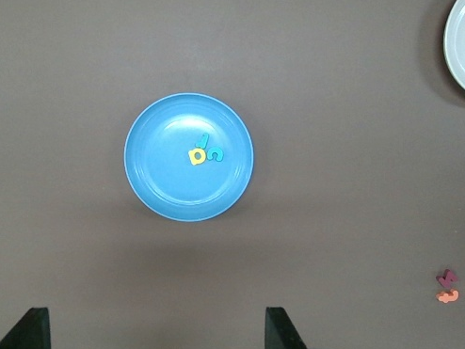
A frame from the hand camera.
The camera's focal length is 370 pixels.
Input: Tell the distance of the fingers tips to the blue plate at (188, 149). Use meters.
Output: 0.421 meters.
